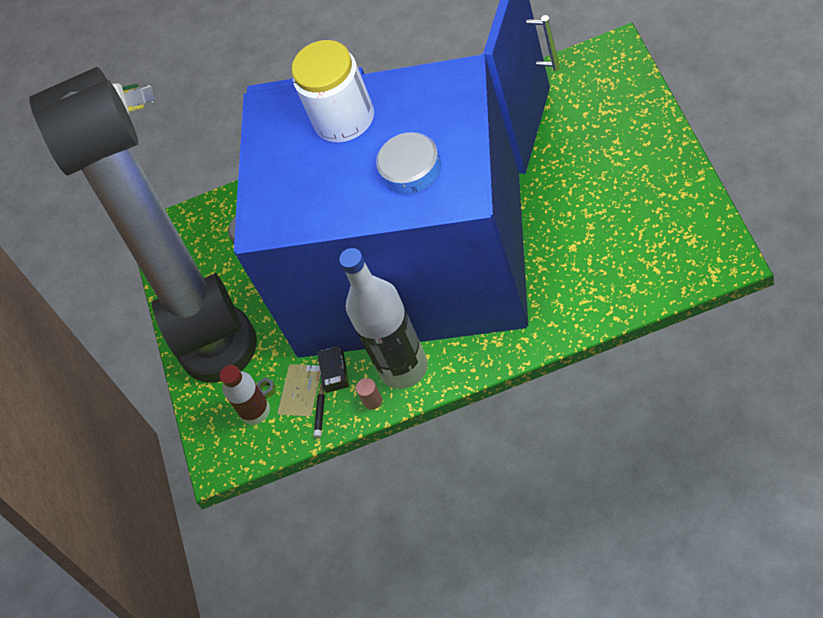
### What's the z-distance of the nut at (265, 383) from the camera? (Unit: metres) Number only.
2.25

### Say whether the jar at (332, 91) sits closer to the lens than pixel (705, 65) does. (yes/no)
Yes.

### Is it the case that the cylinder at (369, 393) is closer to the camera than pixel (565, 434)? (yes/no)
Yes.

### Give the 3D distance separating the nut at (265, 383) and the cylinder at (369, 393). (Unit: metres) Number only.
0.19

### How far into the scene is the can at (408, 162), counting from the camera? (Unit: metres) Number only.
2.00

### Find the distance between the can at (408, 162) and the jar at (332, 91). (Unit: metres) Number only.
0.14

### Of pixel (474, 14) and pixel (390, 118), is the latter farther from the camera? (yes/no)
No.

